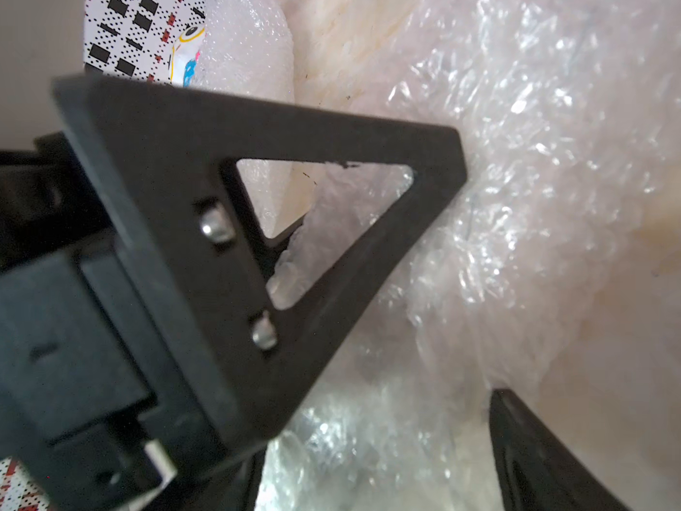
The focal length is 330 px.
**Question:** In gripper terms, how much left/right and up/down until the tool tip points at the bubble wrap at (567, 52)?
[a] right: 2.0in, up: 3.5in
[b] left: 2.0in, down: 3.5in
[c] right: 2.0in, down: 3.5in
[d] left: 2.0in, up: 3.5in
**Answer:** [a]

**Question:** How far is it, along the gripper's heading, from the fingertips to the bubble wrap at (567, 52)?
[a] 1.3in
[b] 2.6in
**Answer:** [a]

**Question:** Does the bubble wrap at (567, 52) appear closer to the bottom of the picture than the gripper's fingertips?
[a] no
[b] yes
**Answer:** [a]

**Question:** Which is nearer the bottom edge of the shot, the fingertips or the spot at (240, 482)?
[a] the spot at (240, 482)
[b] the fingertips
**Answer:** [a]

